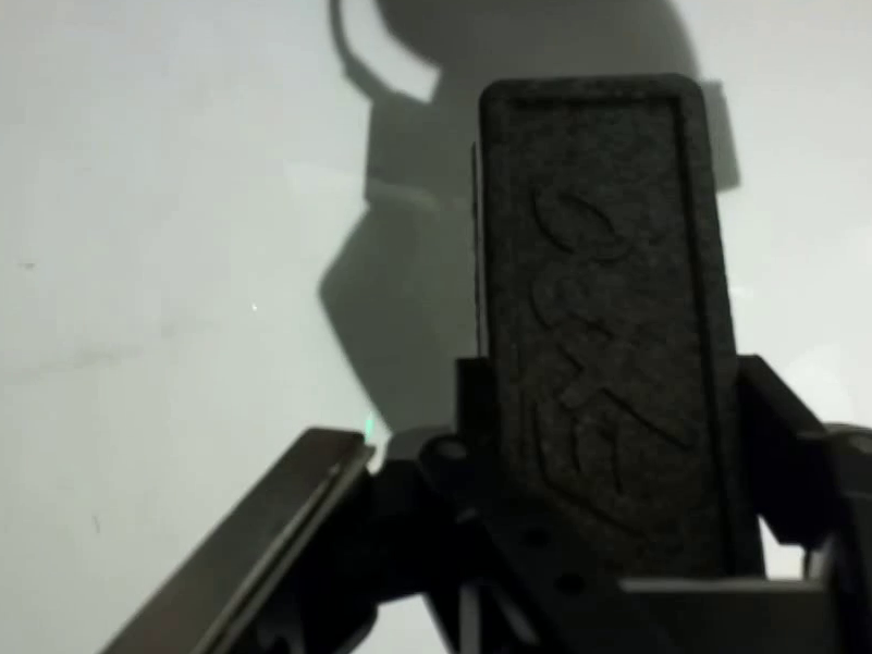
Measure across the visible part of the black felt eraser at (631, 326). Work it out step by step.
Physical span ≈ 4.7 cm
Endpoints: (484, 344), (729, 315)
Apparent span = sqrt((729 - 484)^2 + (344 - 315)^2) = 247 px
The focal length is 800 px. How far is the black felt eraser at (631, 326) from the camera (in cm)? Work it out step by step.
Depth = focal length * physical span / apparent span = 800 * 4.7 / 247 = 15.2 cm
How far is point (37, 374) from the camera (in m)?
0.284
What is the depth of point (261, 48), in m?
0.388
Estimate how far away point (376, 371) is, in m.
0.288
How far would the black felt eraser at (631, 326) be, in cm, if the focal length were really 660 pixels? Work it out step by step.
Depth = focal length * physical span / apparent span = 660 * 4.7 / 247 = 12.6 cm
